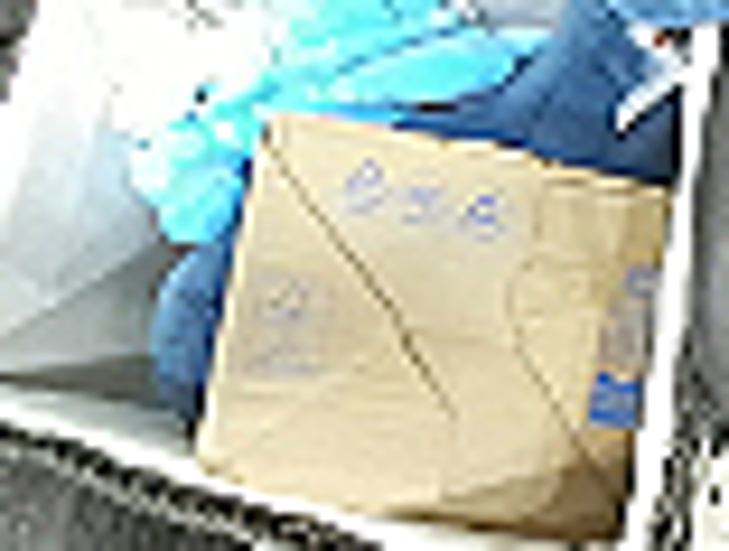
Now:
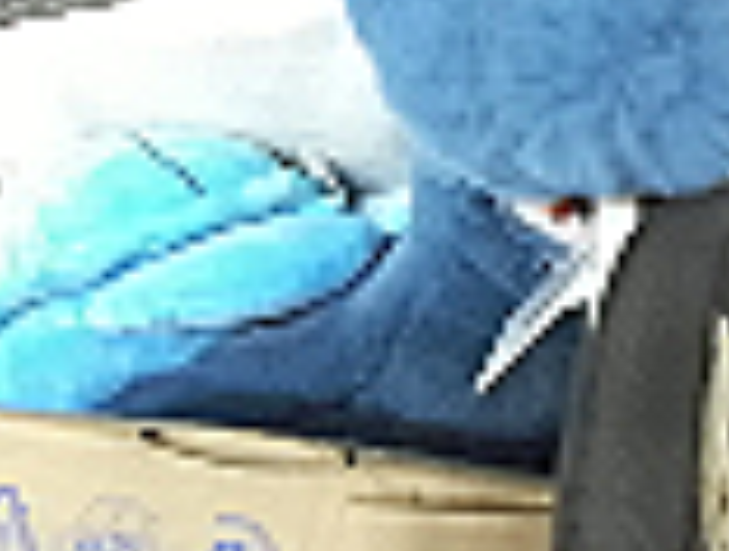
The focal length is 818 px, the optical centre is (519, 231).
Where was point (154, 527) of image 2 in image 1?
[446, 186]
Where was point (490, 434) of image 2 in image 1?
[608, 162]
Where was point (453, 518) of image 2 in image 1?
[604, 187]
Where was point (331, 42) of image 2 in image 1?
out of view
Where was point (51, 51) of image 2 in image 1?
out of view
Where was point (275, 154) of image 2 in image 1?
out of view
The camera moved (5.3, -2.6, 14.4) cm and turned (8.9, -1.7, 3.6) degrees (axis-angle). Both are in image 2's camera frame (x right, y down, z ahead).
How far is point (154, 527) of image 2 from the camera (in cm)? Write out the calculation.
In image 1: (446, 186)
Lens distortion: small
Corrected for the turn = (446, 186) rotated by (-8.9, 1.7, -3.6) degrees = (472, 317)
Disparity in x = 472 - 154 = 318 px
Pixels from centre = 472 - 519 = -47 px
Depth = (focal length * move right - pixels from centre * move ahead) / disparity = (818 * 5.3 - (-47) * 14.4) / 318 = (4335.4 - (-676.8)) / 318 = 5012.2 / 318 = 15.8 cm
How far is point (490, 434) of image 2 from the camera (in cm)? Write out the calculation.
In image 1: (608, 162)
Lens distortion: small
Corrected for the turn = (608, 162) rotated by (-8.9, 1.7, -3.6) degrees = (632, 283)
Disparity in y = 283 - 434 = -151 px
Pixels from centre = 283 - 231 = 52 px
Depth = (focal length * move down - pixels from centre * move ahead) / disparity = (818 * (-2.6) - 52 * 14.4) / (-151) = (-2126.8 - 748.8) / (-151) = -2875.6 / (-151) = 19.0 cm
